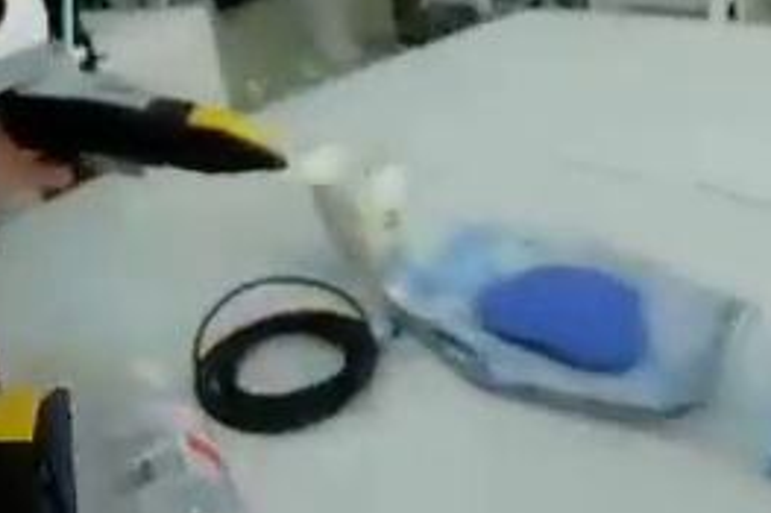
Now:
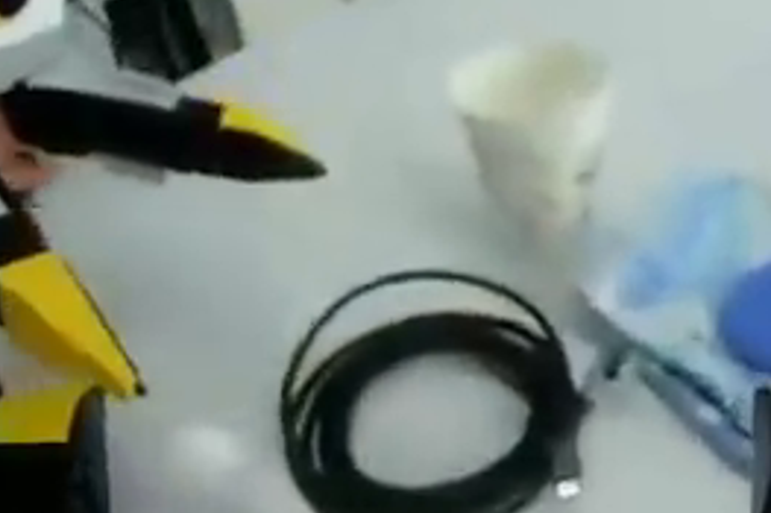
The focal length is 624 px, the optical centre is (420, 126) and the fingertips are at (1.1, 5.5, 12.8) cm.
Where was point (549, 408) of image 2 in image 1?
[358, 350]
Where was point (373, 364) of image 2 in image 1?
[250, 337]
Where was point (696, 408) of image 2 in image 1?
[455, 354]
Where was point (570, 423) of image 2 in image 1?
[370, 357]
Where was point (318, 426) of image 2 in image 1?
[215, 376]
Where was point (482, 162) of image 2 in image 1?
[323, 217]
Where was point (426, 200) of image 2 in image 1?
[285, 239]
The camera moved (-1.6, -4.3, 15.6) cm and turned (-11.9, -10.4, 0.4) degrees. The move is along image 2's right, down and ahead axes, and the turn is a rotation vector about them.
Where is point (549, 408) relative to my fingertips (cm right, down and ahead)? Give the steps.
In image 1: (358, 350)
Lens distortion: noticeable, but triangulation still works here
Corrected for the turn = (358, 350) rotated by (11.9, 10.4, -0.4) degrees = (473, 212)
Disparity in y = 212 - 408 = -196 px
Pixels from centre = 212 - 126 = 86 px
Depth = (focal length × move down - pixels from centre × move ahead) / disparity = (624 × (-4.3) - 86 × 15.6) / (-196) = (-2683.2 - 1341.6) / (-196) = -4024.8 / (-196) = 20.5 cm
Right of the camera ≈ 4.7 cm
Down from the camera ≈ 10.2 cm
Offset = (right, down, depth) - fingertips = (4.7, 10.2, 20.5) - (1.1, 5.5, 12.8) = (3.6, 4.7, 7.7) cm
Would the fingertips close on that exact spot? no
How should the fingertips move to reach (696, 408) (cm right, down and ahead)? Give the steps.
In image 1: (455, 354)
Lens distortion: too large to triangulate
Estimated depth ≈ 18.9 cm
Right of the camera ≈ 9.8 cm
Down from the camera ≈ 10.0 cm
Offset = (right, down, depth) - fingertips = (9.8, 10.0, 18.9) - (1.1, 5.5, 12.8) = (8.7, 4.5, 6.1) cm
Would the fingertips close on that exact spot? no
